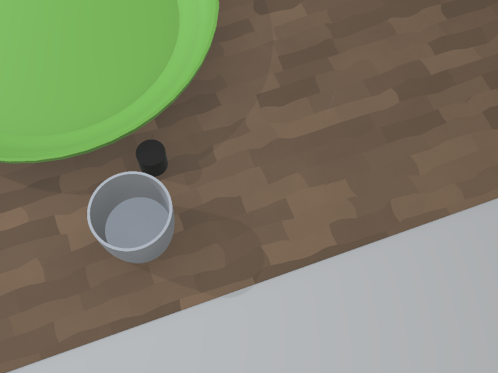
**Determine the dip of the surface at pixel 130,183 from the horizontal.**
88 degrees

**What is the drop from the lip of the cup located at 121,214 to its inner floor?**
3.0 cm

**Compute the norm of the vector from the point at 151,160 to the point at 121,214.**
3.8 cm

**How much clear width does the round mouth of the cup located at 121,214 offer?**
4.4 cm

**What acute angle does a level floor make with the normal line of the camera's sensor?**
66 degrees

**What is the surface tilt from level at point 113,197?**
85 degrees

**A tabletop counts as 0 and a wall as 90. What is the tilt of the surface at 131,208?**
0 degrees

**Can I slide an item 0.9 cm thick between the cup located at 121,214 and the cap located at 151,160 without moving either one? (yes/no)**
yes

